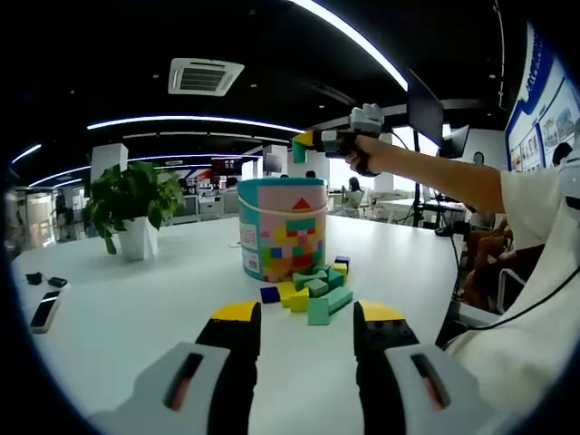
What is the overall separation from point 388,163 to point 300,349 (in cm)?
33.9

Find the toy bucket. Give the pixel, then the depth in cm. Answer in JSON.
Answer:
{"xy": [280, 226], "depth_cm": 34.3}

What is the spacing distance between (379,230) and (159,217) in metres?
0.808

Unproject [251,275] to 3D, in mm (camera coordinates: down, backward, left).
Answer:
(116, -385, 108)

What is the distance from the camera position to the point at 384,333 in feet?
0.238

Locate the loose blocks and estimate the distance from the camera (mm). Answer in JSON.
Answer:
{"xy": [312, 288], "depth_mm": 288}

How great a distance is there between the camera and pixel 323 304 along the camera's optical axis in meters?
0.255

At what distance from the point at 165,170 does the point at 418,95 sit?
1256 mm

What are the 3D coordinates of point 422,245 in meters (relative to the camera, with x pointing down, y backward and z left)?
(0.085, -0.557, -0.410)

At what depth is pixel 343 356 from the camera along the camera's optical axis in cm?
17.6

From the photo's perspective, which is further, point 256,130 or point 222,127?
point 256,130

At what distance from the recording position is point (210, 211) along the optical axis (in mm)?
2919

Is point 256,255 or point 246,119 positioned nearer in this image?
point 256,255

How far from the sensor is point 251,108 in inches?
143.16

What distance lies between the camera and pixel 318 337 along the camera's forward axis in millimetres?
213

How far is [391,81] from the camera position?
2436 mm

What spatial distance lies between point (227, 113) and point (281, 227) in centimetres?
452.0

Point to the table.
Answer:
(135, 308)

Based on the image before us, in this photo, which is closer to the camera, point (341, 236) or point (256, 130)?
point (341, 236)

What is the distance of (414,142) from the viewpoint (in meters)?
1.005

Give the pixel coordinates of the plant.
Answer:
(130, 196)
